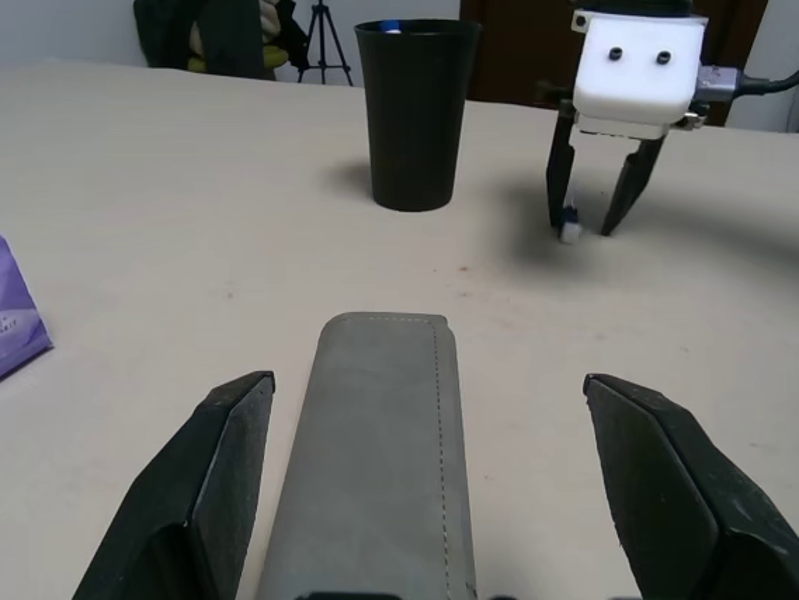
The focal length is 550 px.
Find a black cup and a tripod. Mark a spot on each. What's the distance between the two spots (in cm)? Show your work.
Black cup: at (419, 68), depth ≈ 33.5 cm
Tripod: at (322, 14), depth ≈ 223.5 cm
Difference in the image plane ≈ 115.0 cm
Depth difference = 223.5 - 33.5 = 190.0 cm
Distance = √(difference in the image plane² + depth difference²) = √(115.0² + 190.0²) = 222.1 cm
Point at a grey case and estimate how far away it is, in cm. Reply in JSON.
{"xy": [374, 503], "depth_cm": 16.0}
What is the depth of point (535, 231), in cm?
37.1
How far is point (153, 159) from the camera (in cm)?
50.7
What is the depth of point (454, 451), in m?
0.179
